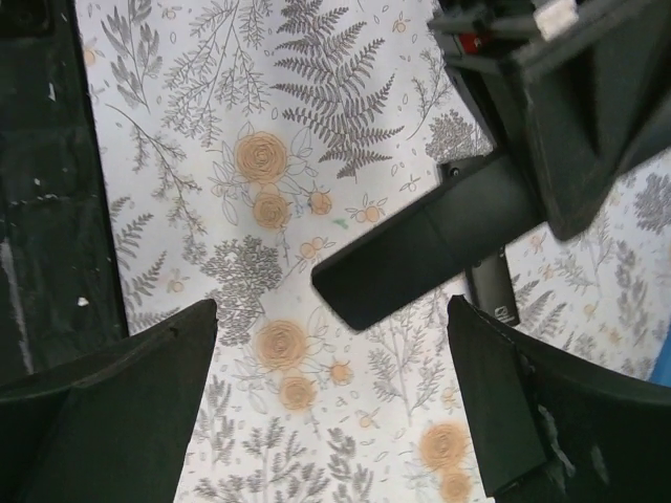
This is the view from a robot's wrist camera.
[request] Let me check the distance from the held remote at pixel (493, 297) to the remote control at pixel (419, 253).
[reply] It's about 20.9 cm.
[request] Checking: how far is the remote control from my camera right now?
[reply] I'd say 16.9 cm.
[request] Could you tell me how long the remote control is in the real world?
[reply] Around 9.3 cm, longest side.
